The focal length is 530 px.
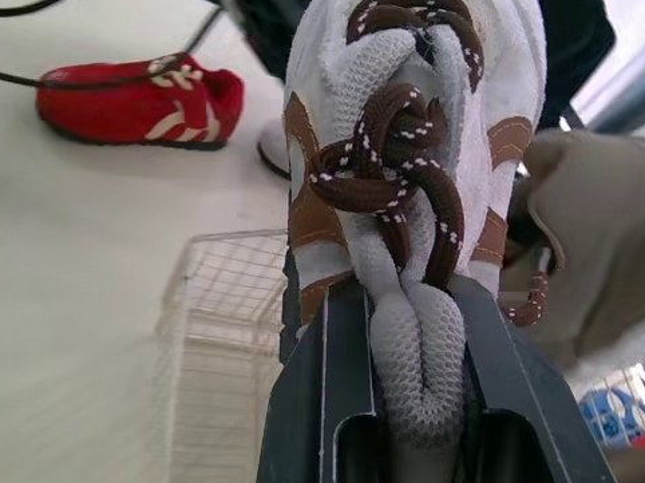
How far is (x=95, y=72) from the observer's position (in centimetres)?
43.8

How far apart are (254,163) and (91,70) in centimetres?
15.8

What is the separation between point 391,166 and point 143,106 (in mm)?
408

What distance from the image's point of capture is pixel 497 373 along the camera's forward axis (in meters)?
0.062

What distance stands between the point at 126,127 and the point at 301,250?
38.1 cm

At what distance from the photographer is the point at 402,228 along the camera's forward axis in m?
0.075

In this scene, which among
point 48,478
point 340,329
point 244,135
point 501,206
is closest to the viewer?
point 340,329

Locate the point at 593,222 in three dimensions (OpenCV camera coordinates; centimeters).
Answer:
(9.8, -0.7, 18.4)

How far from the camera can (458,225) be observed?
0.075m

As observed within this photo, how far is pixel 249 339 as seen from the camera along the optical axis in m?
0.401

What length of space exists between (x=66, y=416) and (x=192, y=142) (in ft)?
0.878

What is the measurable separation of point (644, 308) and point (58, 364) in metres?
0.326

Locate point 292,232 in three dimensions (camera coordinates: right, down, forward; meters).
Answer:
(-0.006, -0.002, 0.107)

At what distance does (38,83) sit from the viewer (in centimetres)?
41.8

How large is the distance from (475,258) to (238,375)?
0.312 metres

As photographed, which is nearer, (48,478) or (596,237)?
(596,237)

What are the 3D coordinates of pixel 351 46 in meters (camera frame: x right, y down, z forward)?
(0.005, -0.030, 0.082)

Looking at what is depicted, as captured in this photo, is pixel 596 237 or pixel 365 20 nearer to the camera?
pixel 365 20

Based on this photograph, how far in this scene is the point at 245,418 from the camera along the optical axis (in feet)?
1.204

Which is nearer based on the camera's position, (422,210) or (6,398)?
(422,210)

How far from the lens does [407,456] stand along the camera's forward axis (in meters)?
0.062

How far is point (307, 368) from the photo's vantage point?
0.068 m

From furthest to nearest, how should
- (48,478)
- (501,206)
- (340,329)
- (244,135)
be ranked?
(244,135) > (48,478) > (501,206) > (340,329)
